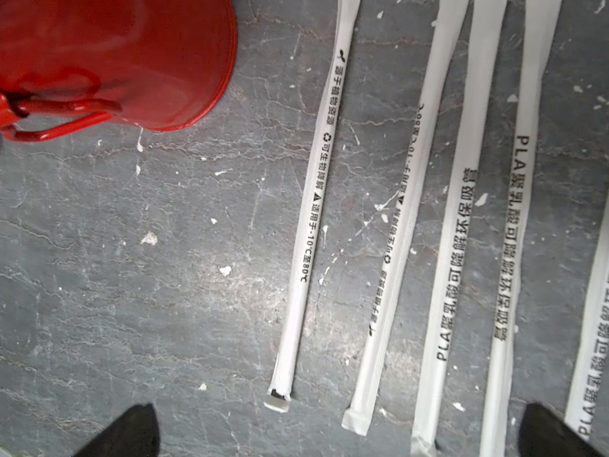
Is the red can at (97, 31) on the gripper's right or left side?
Left

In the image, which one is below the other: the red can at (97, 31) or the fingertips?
The fingertips

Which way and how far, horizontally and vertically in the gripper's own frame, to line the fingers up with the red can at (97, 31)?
Left by 3.2 inches / up by 3.2 inches

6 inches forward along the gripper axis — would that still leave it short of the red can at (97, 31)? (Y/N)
N

